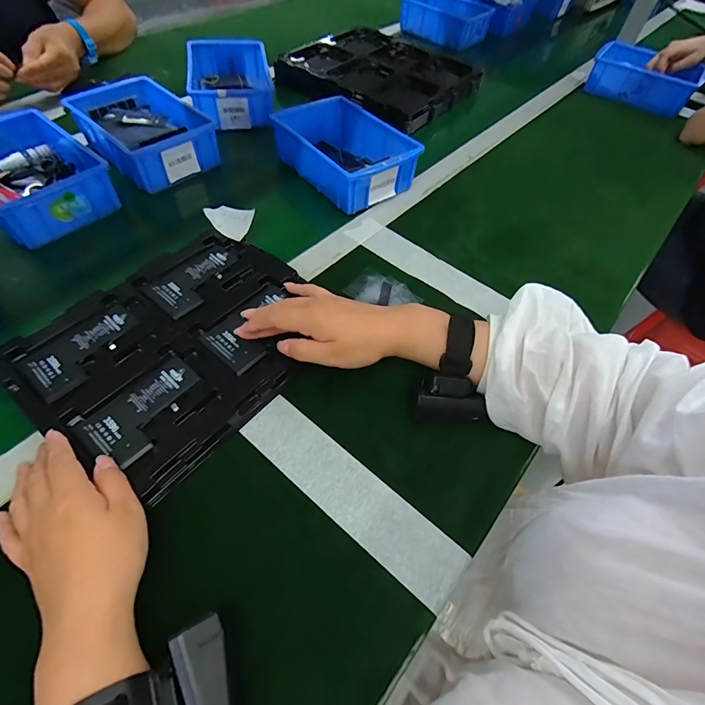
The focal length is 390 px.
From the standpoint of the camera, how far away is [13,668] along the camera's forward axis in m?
0.258

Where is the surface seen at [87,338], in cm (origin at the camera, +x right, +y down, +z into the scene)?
(-26.0, -1.4, 37.9)

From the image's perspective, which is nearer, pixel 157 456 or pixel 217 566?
pixel 217 566

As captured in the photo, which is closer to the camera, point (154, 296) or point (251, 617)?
point (251, 617)

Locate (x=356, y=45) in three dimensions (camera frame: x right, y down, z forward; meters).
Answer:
(0.010, -0.682, 0.860)

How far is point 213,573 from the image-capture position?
0.270m

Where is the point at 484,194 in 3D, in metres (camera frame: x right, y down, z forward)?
(0.206, -0.247, 0.606)

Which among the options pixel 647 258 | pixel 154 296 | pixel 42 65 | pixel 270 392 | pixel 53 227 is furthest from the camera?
pixel 42 65

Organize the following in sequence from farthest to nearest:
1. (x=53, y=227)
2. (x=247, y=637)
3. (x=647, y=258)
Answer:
(x=647, y=258)
(x=53, y=227)
(x=247, y=637)

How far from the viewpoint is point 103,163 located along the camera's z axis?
1.561ft

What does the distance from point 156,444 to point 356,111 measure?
21.35 inches

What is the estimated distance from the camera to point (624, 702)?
0.566 feet

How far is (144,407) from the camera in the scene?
340 millimetres

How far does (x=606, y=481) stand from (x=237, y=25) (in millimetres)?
1291

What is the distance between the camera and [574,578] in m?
0.225

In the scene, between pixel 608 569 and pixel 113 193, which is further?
pixel 113 193

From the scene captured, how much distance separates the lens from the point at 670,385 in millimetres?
279

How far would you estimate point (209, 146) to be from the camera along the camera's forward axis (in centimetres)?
55.9

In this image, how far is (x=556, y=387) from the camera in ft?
1.055

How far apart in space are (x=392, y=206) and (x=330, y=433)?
36.9cm

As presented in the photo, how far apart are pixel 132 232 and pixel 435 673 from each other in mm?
598

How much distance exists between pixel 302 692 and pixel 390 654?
63mm

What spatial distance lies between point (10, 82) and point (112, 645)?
2.699 feet
